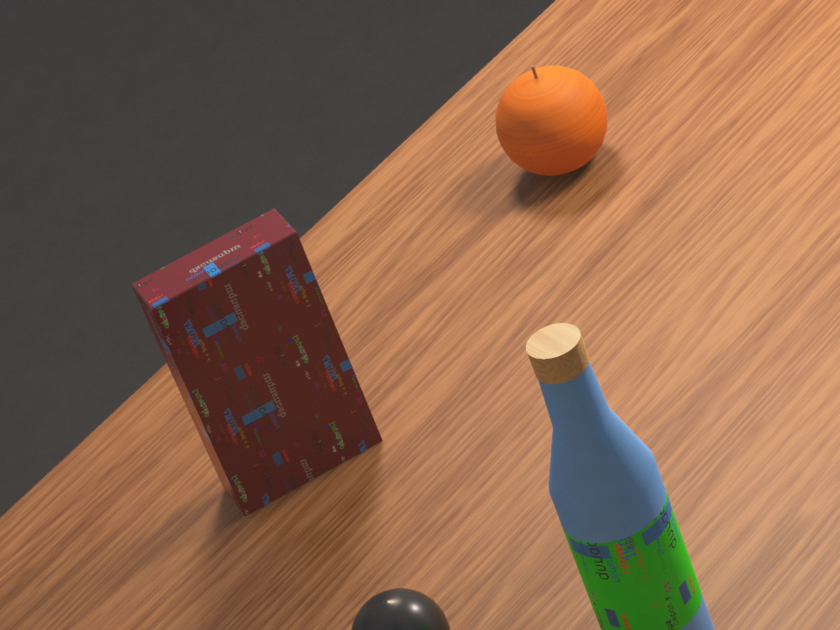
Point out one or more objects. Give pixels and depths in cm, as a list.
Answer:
- box (258, 360): 192.3 cm

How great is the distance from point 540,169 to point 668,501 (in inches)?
20.84

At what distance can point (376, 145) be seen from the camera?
389.0cm

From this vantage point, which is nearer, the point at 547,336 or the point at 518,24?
the point at 547,336

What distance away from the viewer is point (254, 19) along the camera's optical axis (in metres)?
4.27

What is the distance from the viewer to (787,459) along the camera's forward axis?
1.84m

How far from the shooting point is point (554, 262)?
6.860ft

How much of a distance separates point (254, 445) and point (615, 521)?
37.3cm

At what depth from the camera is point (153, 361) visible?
11.977 ft

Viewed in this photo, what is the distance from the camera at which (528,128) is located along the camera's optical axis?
2134 millimetres

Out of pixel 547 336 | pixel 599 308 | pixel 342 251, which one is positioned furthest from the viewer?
pixel 342 251

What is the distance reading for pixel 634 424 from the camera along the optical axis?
6.293 ft

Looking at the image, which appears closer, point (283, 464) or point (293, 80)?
point (283, 464)

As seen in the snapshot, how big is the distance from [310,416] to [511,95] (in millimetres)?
321

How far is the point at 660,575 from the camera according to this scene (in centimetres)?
166.8

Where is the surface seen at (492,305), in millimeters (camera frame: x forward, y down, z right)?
(2073, -6, 49)

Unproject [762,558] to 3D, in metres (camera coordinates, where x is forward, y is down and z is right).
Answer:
(1.778, 0.141, 0.199)

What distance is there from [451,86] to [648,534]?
2337mm
